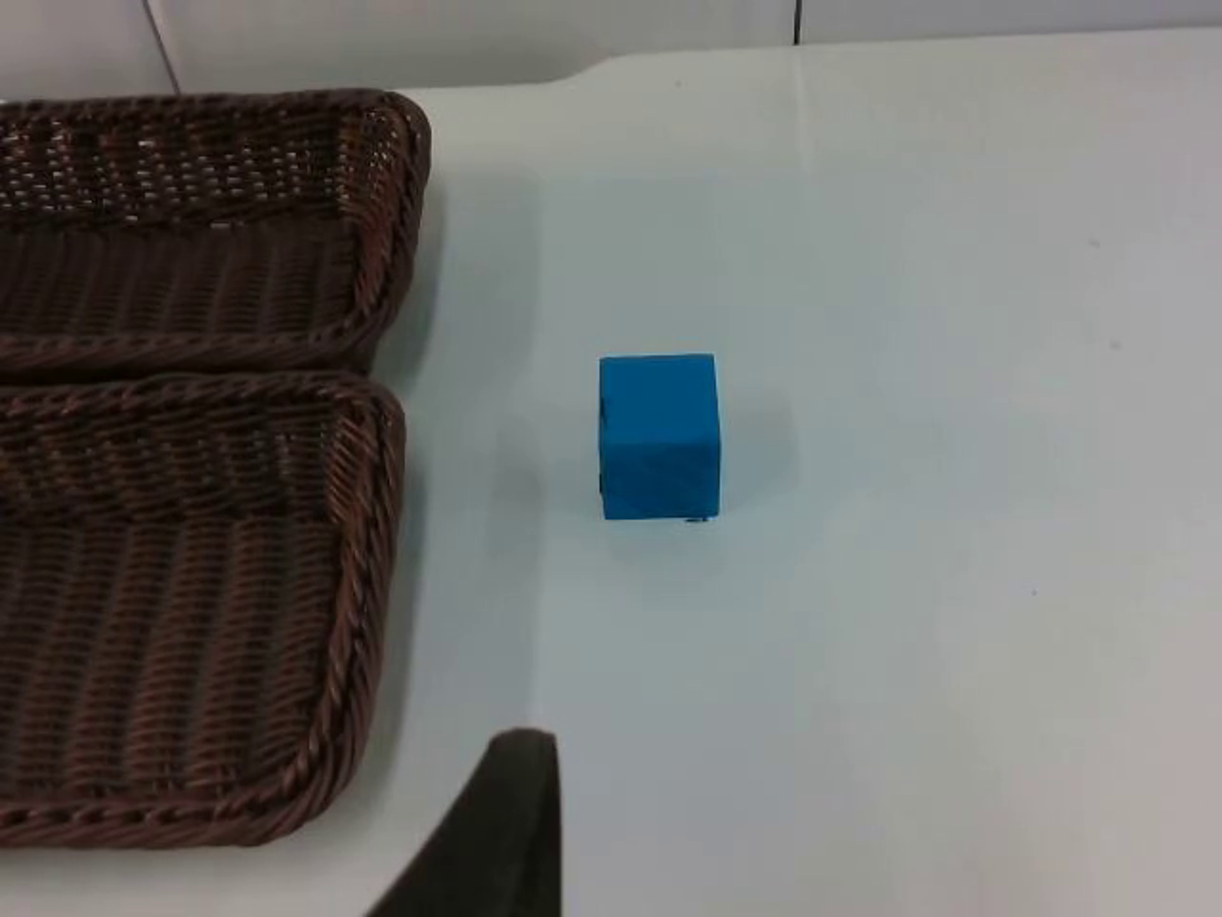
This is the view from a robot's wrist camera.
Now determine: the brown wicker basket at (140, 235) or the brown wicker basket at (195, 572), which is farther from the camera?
the brown wicker basket at (140, 235)

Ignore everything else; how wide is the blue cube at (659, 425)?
4.6 cm

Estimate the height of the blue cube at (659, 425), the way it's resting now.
4.8 cm

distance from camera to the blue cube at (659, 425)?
45.6 cm

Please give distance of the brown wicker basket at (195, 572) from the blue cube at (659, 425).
19.5 cm

